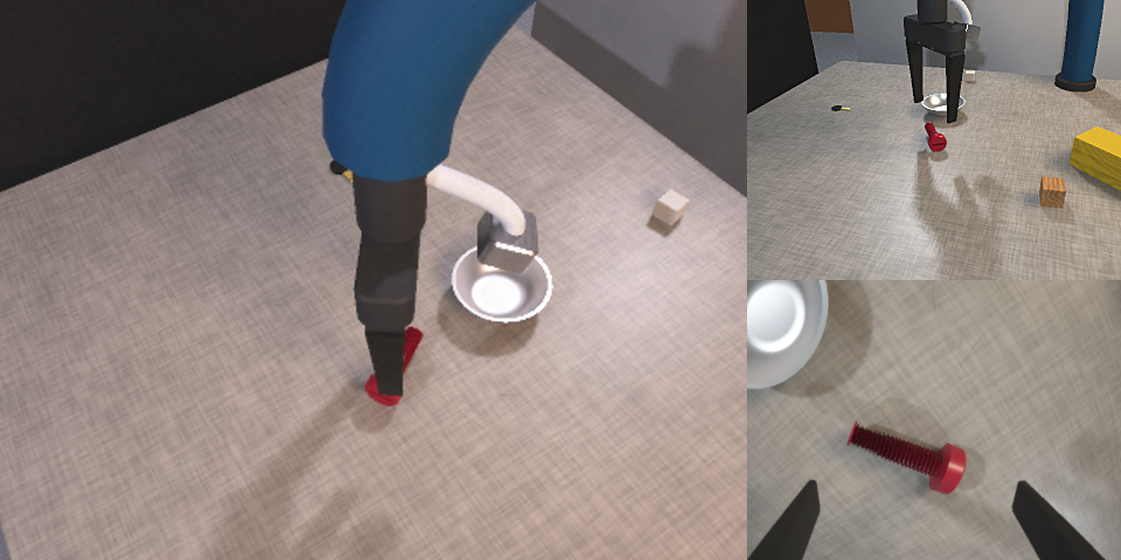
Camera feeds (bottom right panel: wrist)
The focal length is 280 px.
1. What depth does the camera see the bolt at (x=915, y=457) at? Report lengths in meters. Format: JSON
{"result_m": 0.155}
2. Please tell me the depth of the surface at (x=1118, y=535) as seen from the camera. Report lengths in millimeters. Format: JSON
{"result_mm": 234}
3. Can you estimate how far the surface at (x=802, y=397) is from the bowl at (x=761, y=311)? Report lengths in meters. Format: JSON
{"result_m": 0.061}
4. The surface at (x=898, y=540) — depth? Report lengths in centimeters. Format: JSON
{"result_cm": 19.8}
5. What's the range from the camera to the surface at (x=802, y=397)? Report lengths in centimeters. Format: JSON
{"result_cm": 15.8}
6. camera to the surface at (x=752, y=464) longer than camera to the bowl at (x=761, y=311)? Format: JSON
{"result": true}
